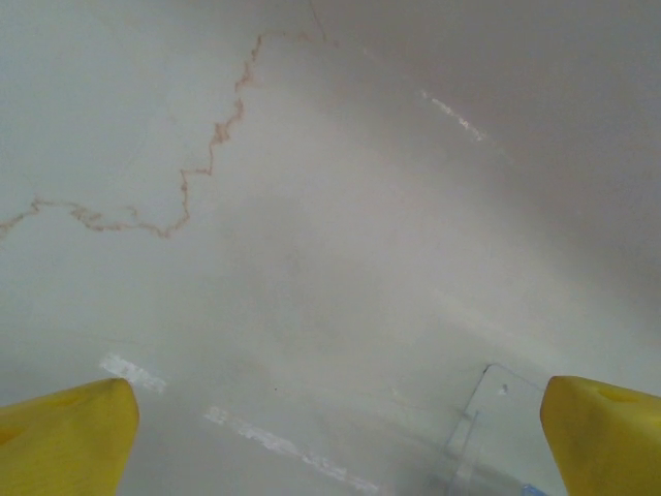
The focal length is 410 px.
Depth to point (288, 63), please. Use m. I'd say 0.158 m.
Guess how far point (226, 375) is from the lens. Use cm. The camera is 16.0 cm from point (226, 375).
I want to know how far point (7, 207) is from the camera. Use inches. Estimated at 5.7 in.
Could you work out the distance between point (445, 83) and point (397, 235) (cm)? I get 6.7 cm.
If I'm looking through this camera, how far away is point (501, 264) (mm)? About 179 mm.
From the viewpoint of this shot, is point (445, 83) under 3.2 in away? No
